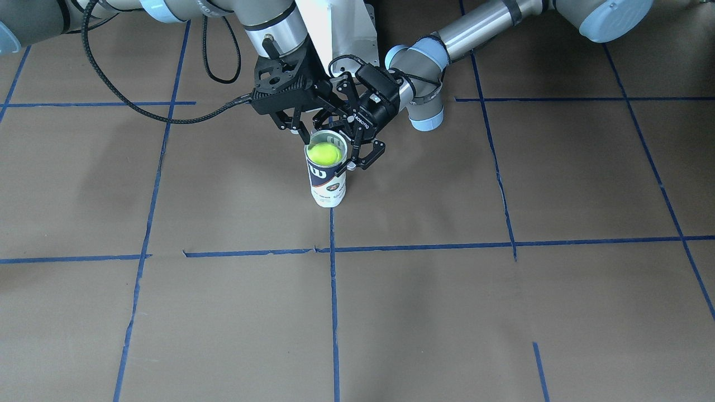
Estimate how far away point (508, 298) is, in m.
0.81
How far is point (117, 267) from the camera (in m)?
0.80
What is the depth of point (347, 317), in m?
0.78
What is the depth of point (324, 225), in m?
0.86
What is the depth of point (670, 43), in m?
1.14
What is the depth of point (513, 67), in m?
1.07
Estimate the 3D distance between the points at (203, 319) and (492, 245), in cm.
62.7
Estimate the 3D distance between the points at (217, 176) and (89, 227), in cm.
28.2
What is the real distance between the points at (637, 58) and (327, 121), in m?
0.98
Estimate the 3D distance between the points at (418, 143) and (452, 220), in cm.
21.6
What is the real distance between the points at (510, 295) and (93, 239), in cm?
89.1
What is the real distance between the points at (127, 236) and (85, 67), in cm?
51.0
